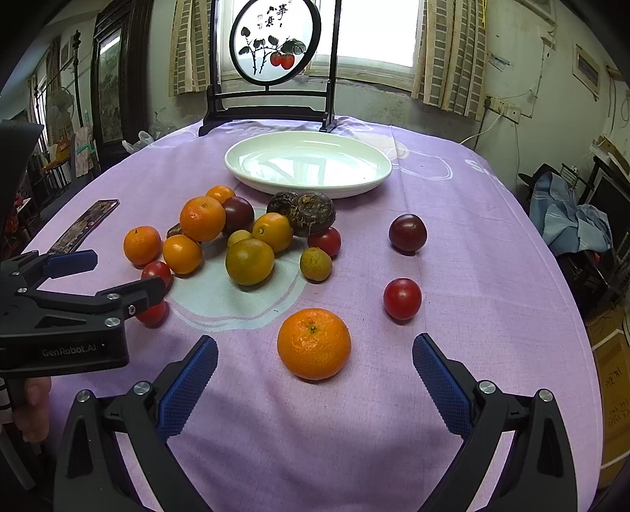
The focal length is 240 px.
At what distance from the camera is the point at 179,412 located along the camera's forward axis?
0.065 metres

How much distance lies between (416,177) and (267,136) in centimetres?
28.3

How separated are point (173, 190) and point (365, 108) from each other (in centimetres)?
105.2

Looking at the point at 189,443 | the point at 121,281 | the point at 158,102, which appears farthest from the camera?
the point at 158,102

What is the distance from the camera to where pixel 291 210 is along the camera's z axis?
0.209 metres

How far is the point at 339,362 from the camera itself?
0.133 meters

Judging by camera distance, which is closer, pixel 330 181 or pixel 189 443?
pixel 189 443

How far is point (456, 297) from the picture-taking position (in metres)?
0.199

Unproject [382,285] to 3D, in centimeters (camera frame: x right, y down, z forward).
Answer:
(5.8, 1.5, 21.0)

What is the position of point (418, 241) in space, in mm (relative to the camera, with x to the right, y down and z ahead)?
(103, -27, 227)

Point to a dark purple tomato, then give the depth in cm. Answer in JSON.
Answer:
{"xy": [407, 233], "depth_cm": 22.7}

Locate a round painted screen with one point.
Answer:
(274, 43)

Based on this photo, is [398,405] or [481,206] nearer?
[398,405]

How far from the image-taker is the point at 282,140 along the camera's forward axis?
0.419 m

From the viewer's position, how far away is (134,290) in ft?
0.354

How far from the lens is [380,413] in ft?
0.431

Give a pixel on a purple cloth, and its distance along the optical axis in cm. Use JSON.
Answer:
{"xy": [472, 244], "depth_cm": 25.6}

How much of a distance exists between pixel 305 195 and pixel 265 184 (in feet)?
0.246

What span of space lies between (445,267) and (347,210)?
0.444 ft

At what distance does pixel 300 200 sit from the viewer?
0.210m
